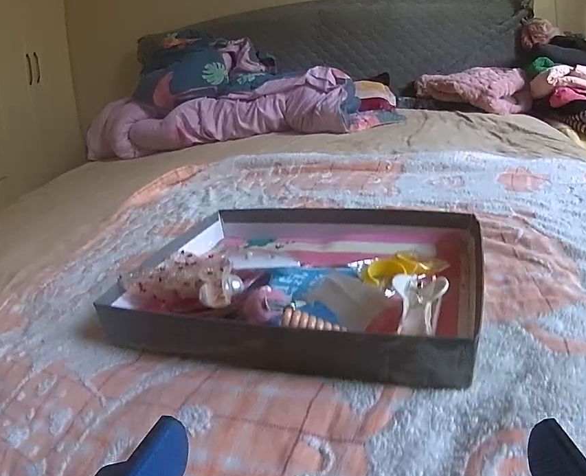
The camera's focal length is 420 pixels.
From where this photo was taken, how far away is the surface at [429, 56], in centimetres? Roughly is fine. 186 cm
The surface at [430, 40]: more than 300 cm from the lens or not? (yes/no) no
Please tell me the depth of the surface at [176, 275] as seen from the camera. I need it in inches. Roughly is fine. 14 in
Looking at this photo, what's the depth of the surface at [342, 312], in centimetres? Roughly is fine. 31 cm
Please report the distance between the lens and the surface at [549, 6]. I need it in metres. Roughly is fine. 1.74 m
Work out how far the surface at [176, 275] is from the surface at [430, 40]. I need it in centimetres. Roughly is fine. 195 cm
